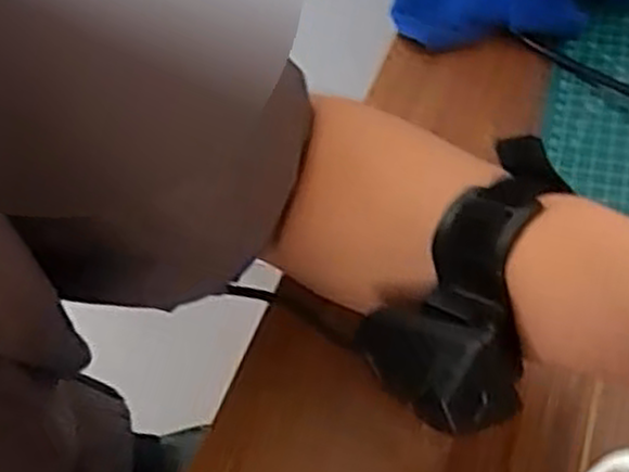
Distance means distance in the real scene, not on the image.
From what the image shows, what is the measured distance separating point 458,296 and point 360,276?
54mm

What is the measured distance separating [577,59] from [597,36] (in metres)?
0.020

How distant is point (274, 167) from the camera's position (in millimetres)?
380

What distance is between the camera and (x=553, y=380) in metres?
0.358

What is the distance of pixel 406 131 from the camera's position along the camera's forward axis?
0.361 m

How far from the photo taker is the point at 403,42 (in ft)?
1.795

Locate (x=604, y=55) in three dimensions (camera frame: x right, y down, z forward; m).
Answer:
(0.189, -0.119, 0.493)

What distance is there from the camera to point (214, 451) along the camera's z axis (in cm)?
39.5

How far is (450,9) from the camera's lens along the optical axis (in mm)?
530

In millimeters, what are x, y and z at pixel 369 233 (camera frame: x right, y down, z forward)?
(25, -1, 337)

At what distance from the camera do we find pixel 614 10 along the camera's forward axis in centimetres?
50.3

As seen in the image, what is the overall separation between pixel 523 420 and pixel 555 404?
0.056 ft

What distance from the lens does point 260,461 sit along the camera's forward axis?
385 mm

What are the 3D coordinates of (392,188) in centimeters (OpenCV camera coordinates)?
(3.4, -2.0, 33.9)

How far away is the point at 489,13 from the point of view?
516 mm
